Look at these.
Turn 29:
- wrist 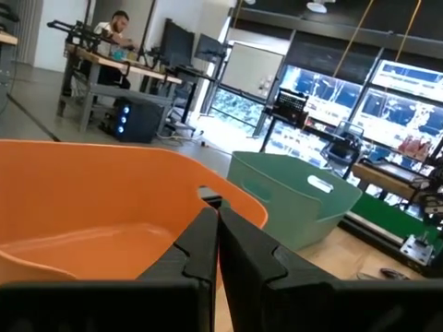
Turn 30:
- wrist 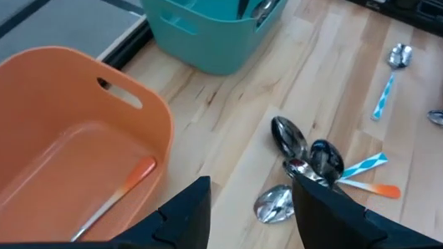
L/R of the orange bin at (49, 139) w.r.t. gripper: Left.
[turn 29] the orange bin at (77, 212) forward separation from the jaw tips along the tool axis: 22.2 cm.
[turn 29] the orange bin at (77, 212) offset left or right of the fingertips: 14.6 cm to the left.
